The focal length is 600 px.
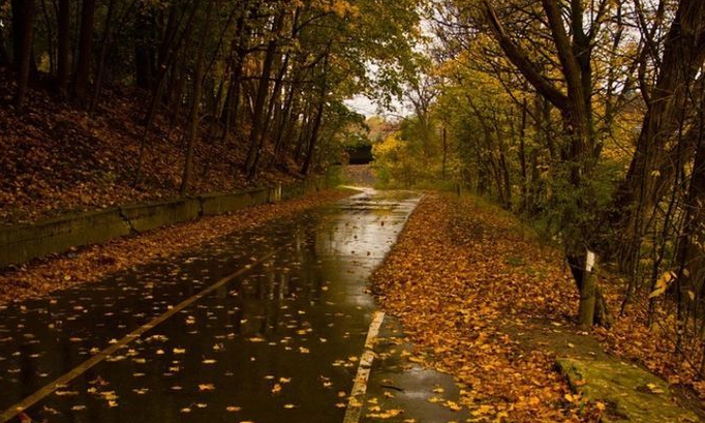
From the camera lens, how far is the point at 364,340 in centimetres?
765

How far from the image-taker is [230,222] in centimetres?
1912

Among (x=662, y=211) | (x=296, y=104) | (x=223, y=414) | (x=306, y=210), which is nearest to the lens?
(x=223, y=414)

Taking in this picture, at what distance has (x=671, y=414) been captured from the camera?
17.4 ft

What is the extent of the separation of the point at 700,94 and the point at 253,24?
20.4 meters

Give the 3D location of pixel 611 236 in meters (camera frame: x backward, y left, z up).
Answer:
(-9.15, -3.97, -0.38)

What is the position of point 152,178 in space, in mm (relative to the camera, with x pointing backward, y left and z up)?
(-18745, 6197, 1026)

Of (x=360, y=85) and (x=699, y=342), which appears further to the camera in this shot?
(x=360, y=85)

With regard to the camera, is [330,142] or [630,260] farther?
[330,142]

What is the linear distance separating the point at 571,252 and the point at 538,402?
11.6 ft

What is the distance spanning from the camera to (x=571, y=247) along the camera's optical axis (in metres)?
8.78

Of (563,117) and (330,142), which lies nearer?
(563,117)

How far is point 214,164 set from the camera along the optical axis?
85.8 feet

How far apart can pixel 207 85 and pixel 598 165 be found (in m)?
27.4

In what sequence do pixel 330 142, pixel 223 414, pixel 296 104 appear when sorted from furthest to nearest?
pixel 330 142 > pixel 296 104 > pixel 223 414

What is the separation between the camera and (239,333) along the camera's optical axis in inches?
304

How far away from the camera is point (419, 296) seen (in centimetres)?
1015

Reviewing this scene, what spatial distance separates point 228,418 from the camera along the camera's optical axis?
521cm

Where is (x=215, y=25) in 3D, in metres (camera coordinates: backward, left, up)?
(-24.10, 5.47, 7.44)

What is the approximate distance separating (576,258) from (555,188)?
1.16 metres

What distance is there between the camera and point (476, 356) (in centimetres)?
721

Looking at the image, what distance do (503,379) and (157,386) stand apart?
3569mm

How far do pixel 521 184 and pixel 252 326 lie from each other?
11.3m
